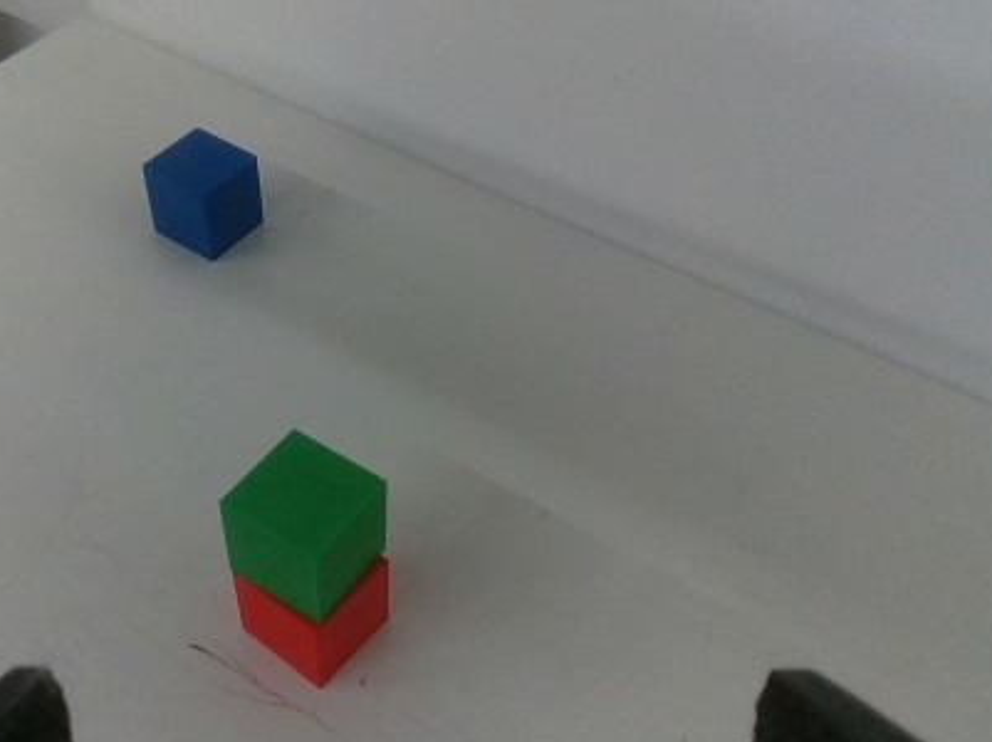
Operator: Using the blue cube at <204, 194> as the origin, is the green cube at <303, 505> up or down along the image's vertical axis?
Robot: down
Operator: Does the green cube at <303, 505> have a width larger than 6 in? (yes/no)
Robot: no
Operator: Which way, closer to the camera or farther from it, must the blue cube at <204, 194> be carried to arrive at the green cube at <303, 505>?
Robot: closer
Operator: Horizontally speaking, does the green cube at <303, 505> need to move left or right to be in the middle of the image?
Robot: right
